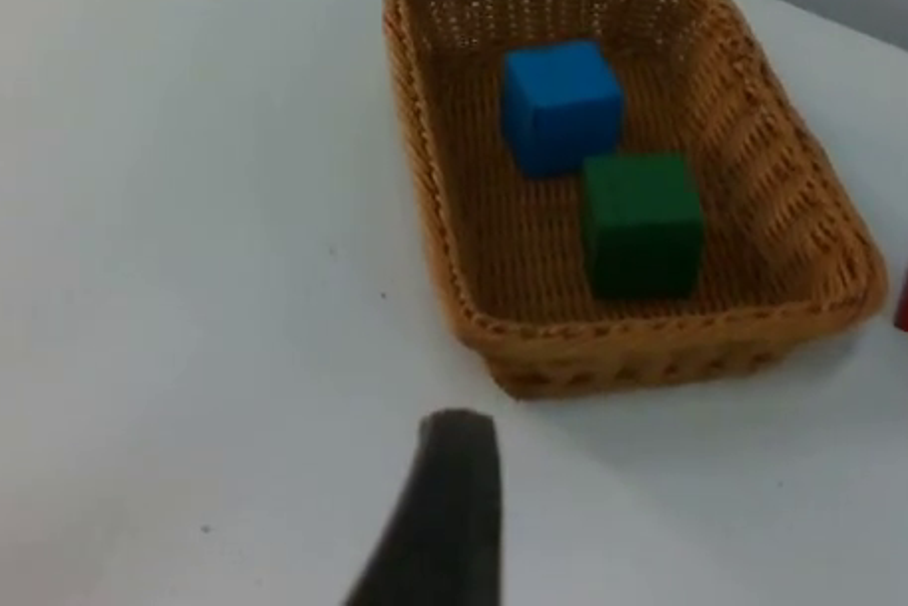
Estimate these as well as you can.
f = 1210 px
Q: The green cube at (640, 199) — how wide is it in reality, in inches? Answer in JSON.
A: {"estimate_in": 2.1}
